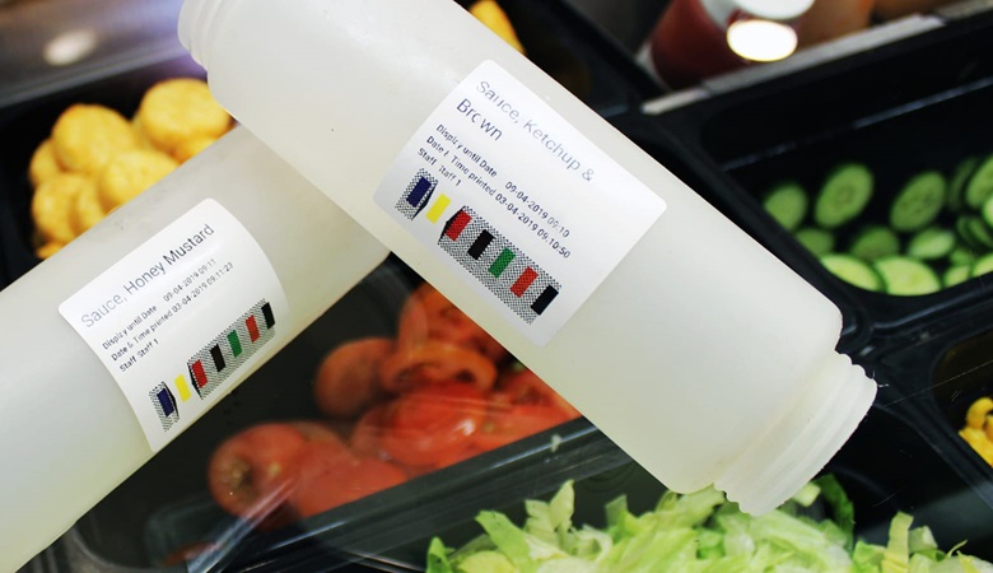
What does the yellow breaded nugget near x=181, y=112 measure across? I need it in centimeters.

3.7 cm.

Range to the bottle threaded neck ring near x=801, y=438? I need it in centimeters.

44.5 cm.

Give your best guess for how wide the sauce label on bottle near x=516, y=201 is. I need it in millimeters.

55 mm.

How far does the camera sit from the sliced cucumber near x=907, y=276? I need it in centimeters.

69.5 cm.

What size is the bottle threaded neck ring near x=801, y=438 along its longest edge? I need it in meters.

0.056 m.

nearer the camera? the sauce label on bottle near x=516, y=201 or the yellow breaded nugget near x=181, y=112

The sauce label on bottle.

